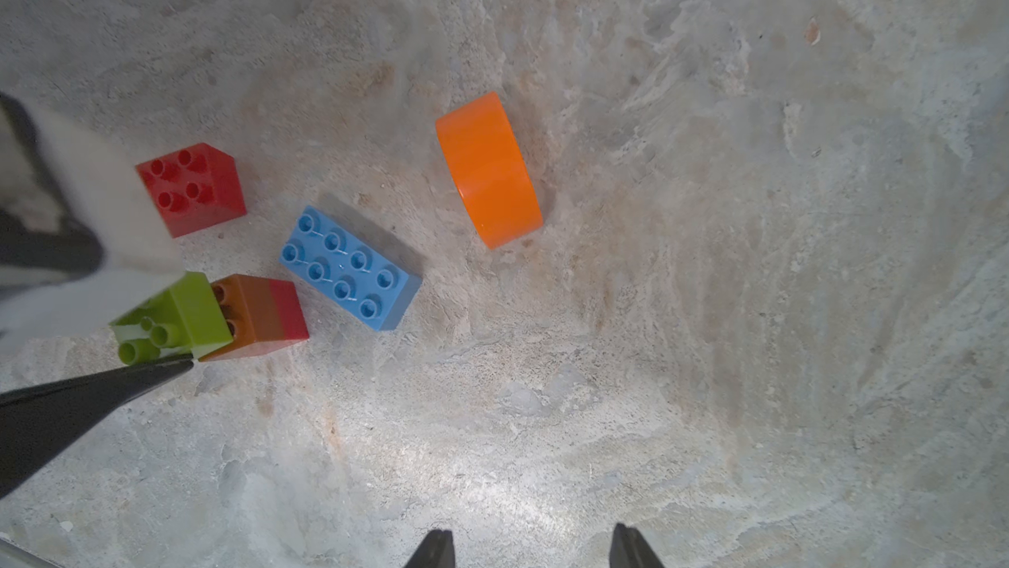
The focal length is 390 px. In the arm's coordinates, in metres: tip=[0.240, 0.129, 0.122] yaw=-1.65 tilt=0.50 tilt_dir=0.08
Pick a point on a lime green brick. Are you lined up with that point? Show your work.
Lime green brick: pixel (175, 324)
Going straight down, the gripper lands at: (551, 431)
Error right in the image ≈ -0.164 m
Error up in the image ≈ 0.051 m
Image right, in the arm's axes = (cos(yaw), sin(yaw)) = (cos(-1.65), sin(-1.65)) = (-0.079, -0.997)
Image up, in the arm's axes = (-sin(yaw), cos(yaw)) = (0.997, -0.079)
Move = error right * image right + error up * image up = -0.164 * (-0.079, -0.997) + 0.051 * (0.997, -0.079) = (0.064, 0.159) m
New position = tip + move = (0.240, 0.129) + (0.064, 0.159) = (0.304, 0.288) m
Distance to move = sqrt(0.064^2 + 0.159^2) = 0.171 m
Lined up (within 0.02 m)? 0.171 >= 0.02, so no
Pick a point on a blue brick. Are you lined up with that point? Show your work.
Blue brick: pixel (324, 255)
Going straight down, the gripper lands at: (551, 431)
Error right in the image ≈ -0.115 m
Error up in the image ≈ 0.085 m
Image right, in the arm's axes = (cos(yaw), sin(yaw)) = (cos(-1.65), sin(-1.65)) = (-0.079, -0.997)
Image up, in the arm's axes = (-sin(yaw), cos(yaw)) = (0.997, -0.079)
Move = error right * image right + error up * image up = -0.115 * (-0.079, -0.997) + 0.085 * (0.997, -0.079) = (0.094, 0.108) m
New position = tip + move = (0.240, 0.129) + (0.094, 0.108) = (0.334, 0.237) m
Distance to move = sqrt(0.094^2 + 0.108^2) = 0.143 m
Lined up (within 0.02 m)? 0.143 >= 0.02, so no
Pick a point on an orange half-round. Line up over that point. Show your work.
Orange half-round: pixel (476, 137)
Going straight down, the gripper lands at: (551, 431)
Error right in the image ≈ -0.031 m
Error up in the image ≈ 0.128 m
Image right, in the arm's axes = (cos(yaw), sin(yaw)) = (cos(-1.65), sin(-1.65)) = (-0.079, -0.997)
Image up, in the arm's axes = (-sin(yaw), cos(yaw)) = (0.997, -0.079)
Move = error right * image right + error up * image up = -0.031 * (-0.079, -0.997) + 0.128 * (0.997, -0.079) = (0.130, 0.021) m
New position = tip + move = (0.240, 0.129) + (0.130, 0.021) = (0.370, 0.150) m
Distance to move = sqrt(0.130^2 + 0.021^2) = 0.132 m
Already lined up (within 0.02 m)? 0.132 >= 0.02, so no
